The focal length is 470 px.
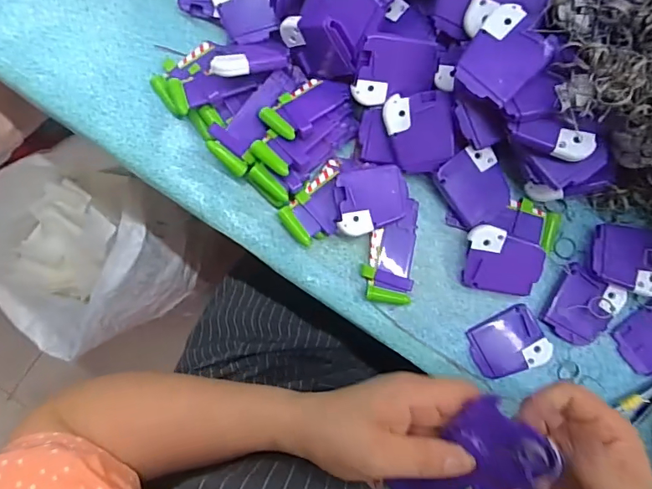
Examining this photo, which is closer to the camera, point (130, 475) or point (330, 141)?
point (130, 475)

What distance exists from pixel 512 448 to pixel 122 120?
39.1 centimetres

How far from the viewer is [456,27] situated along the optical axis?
1.163ft

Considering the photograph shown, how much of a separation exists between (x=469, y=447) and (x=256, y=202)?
0.820 ft

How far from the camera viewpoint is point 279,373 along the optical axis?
534 millimetres

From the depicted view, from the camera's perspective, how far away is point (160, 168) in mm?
407

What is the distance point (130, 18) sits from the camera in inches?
16.34

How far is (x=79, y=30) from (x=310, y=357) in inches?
15.91

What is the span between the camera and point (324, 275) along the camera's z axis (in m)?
0.406

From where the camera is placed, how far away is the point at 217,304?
1.953 feet

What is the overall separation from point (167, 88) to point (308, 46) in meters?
0.124

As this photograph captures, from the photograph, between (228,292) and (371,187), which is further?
(228,292)

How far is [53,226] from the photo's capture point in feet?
2.677

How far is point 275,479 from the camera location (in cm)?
28.8

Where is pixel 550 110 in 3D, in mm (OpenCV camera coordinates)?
(159, -95, 336)

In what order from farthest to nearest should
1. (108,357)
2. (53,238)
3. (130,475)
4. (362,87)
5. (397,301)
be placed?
(108,357) → (53,238) → (397,301) → (362,87) → (130,475)

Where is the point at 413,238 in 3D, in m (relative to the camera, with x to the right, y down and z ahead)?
(0.076, -0.005, 0.405)

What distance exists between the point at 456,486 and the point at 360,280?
171 mm

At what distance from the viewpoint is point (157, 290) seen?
31.03 inches

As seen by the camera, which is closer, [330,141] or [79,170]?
[330,141]

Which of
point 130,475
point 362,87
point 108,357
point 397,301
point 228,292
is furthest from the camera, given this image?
point 108,357

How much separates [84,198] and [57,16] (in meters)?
0.490

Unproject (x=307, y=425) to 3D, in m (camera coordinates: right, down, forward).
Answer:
(-0.012, 0.115, 0.296)
